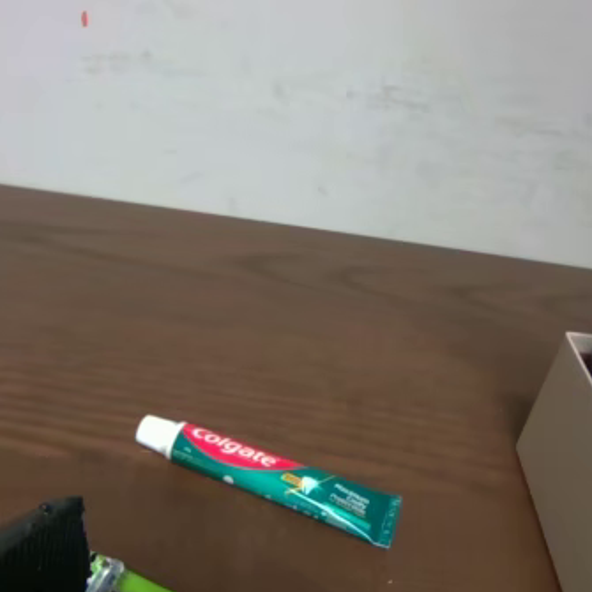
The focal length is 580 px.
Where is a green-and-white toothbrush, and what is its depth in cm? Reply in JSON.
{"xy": [131, 584], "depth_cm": 24.0}
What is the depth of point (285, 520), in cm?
29.3
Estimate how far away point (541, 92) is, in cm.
54.8
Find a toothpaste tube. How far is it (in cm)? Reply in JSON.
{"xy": [356, 509], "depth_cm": 29.3}
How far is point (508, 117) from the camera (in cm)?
56.1
